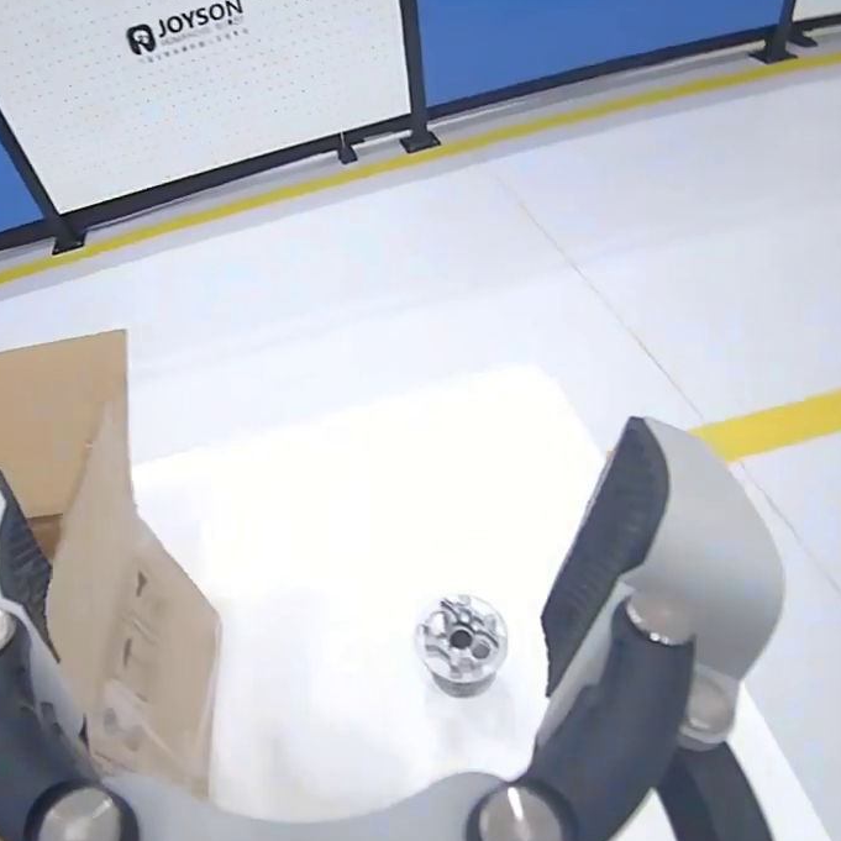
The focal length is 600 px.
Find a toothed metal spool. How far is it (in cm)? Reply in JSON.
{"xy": [462, 639], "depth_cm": 38.0}
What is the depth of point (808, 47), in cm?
225.4
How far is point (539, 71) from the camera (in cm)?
225.7
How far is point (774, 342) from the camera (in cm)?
134.8
